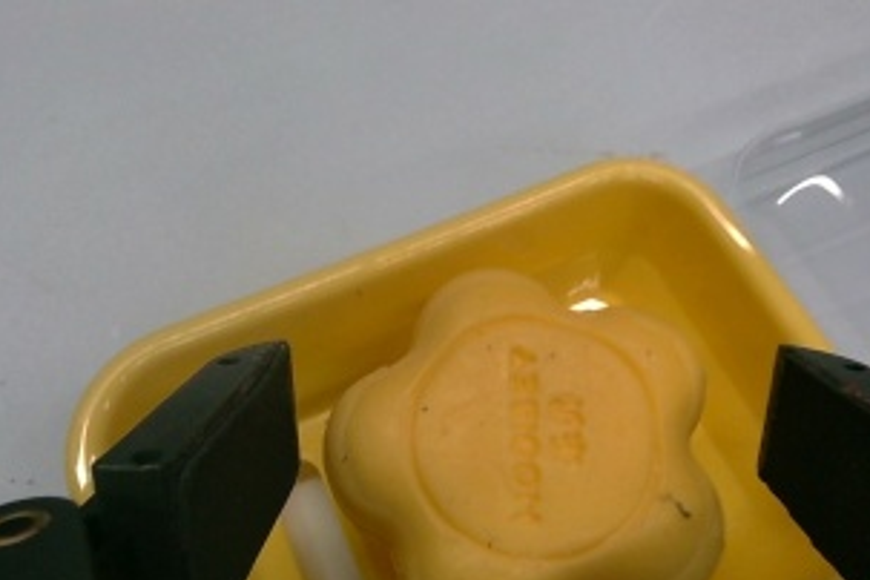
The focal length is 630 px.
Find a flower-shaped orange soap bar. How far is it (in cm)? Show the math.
Location: (535, 460)
Opposite edges: (356, 510), (703, 397)
Size in the image = sqrt((703 - 356)^2 + (510 - 397)^2) = 365 px
Physical size: about 5.8 cm
Distance from the camera = focal length * physical size / size in the image = 630 * 5.8 / 365 = 10.0 cm
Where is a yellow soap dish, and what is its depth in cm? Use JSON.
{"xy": [661, 216], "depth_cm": 12.9}
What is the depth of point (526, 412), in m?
0.095
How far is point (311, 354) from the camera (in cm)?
12.3
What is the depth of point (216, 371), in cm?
8.4
